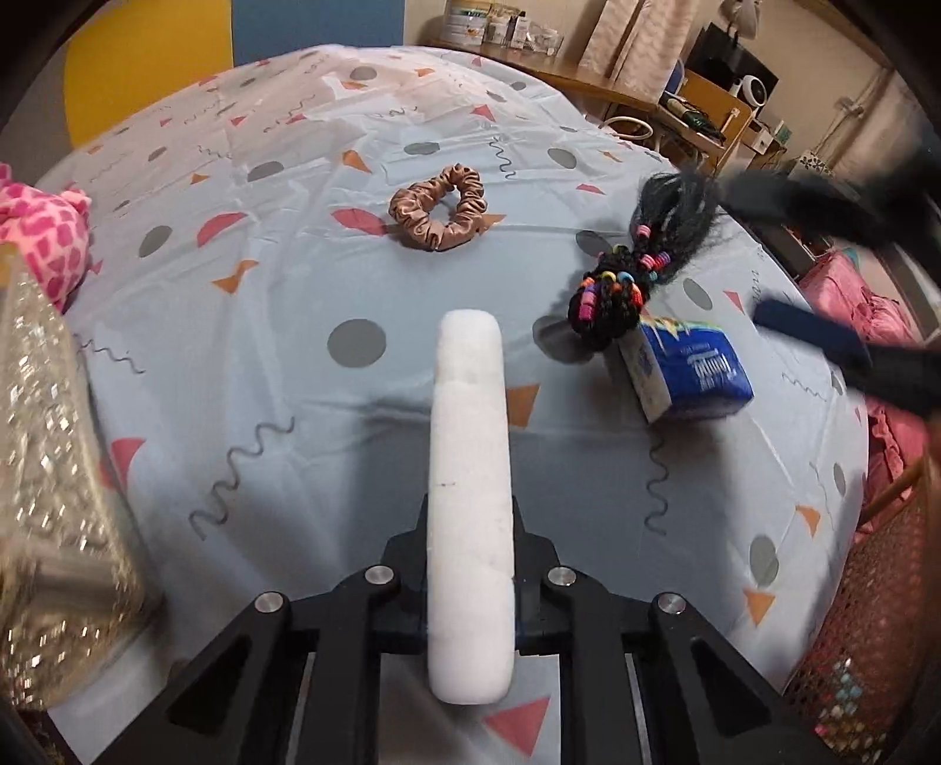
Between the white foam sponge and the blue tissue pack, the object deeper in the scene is the blue tissue pack.
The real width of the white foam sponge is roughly 1.8 centimetres.
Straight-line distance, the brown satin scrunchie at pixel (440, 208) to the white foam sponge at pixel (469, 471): 20.4 centimetres.
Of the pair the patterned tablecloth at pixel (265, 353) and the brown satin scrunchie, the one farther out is the brown satin scrunchie.
